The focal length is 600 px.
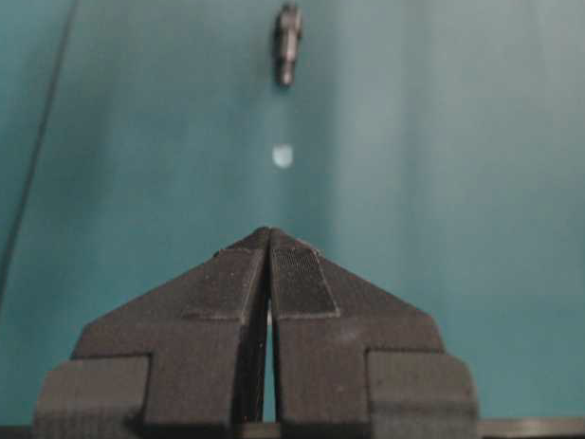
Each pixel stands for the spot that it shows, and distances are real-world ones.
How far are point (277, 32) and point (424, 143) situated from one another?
10.8 cm

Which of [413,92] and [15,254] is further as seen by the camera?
[413,92]

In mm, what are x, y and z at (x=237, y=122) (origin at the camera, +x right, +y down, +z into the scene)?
(-31, -54, 337)

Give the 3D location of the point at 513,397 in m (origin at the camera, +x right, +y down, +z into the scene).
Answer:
(0.105, 0.085, 0.287)

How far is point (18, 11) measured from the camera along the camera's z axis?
0.354m

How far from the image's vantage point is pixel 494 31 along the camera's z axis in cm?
38.4

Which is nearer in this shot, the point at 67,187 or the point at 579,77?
the point at 67,187

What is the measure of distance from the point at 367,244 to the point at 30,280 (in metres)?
0.168

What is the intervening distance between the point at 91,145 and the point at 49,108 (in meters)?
0.034

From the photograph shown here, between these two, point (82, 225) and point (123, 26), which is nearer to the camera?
point (82, 225)

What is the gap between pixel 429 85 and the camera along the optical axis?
36.1cm

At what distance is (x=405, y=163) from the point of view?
1.106 feet

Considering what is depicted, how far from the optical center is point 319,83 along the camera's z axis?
354 millimetres

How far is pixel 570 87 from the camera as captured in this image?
36.9cm

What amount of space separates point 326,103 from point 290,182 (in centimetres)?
5.6

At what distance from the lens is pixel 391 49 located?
14.57 inches

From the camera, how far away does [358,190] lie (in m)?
0.328

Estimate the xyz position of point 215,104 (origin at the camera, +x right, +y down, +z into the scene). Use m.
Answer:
(-0.043, -0.065, 0.340)

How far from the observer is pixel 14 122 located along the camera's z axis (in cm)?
32.2

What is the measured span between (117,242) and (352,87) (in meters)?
0.161

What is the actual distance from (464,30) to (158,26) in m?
0.191
